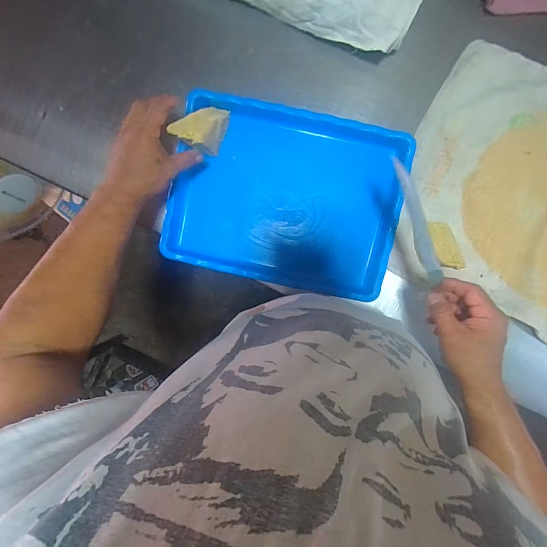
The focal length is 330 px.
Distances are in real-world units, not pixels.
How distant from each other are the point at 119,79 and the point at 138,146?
0.243m

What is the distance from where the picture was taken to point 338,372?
274 millimetres

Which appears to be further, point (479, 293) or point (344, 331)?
point (479, 293)

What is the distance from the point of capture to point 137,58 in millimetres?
564

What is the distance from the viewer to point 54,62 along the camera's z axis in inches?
22.13

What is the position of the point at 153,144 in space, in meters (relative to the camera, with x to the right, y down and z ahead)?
(-0.156, -0.168, 0.424)

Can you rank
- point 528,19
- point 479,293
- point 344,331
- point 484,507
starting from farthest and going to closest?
point 528,19 → point 479,293 → point 344,331 → point 484,507

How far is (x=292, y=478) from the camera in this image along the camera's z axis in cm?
17.4

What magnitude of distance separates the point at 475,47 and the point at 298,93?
29.8cm

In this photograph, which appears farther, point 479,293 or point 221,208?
point 221,208

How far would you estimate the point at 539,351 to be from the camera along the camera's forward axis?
0.573 metres

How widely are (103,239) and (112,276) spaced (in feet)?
0.150

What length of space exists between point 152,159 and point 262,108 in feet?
0.698

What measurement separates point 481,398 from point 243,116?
0.526 meters

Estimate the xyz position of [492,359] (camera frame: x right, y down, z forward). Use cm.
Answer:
(25.8, 10.2, 38.5)

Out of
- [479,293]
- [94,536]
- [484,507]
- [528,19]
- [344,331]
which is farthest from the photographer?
[528,19]

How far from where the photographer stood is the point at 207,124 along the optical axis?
480 mm

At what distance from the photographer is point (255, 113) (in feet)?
1.770

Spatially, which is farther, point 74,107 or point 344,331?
point 74,107

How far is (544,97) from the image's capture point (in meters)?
0.544

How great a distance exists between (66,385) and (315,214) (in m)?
0.432

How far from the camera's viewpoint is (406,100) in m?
0.556

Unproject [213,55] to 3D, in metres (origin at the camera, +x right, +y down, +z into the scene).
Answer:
(-0.103, -0.372, 0.559)
